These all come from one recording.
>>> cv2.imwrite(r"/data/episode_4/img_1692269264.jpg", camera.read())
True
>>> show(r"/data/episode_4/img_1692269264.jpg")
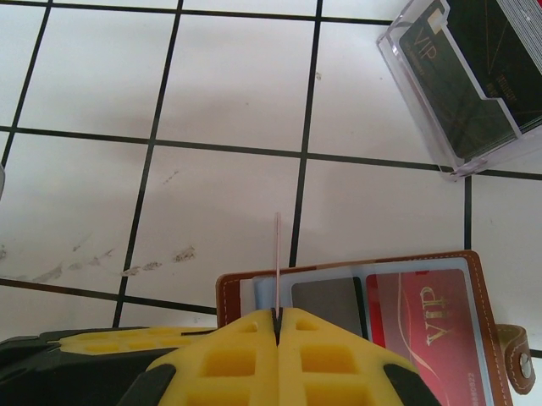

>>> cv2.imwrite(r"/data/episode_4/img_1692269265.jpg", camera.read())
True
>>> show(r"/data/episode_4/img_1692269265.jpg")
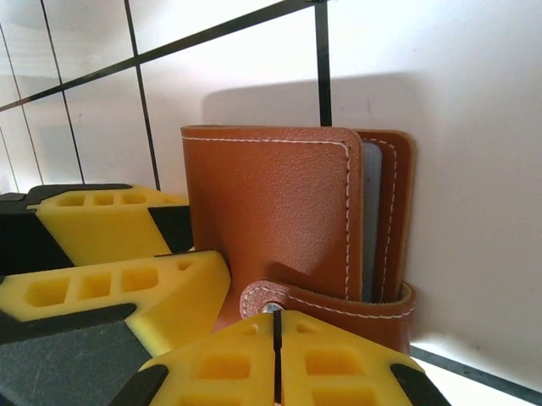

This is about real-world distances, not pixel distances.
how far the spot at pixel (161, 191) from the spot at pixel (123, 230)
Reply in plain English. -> Close to 0.038 m.
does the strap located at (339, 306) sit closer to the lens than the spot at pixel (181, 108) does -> yes
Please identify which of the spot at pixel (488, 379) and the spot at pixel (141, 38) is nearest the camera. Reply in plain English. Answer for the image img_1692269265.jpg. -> The spot at pixel (488, 379) is in front.
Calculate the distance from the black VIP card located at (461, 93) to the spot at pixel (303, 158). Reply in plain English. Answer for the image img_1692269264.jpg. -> They're about 0.095 m apart.
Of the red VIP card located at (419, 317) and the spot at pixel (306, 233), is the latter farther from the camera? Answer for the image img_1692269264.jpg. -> yes
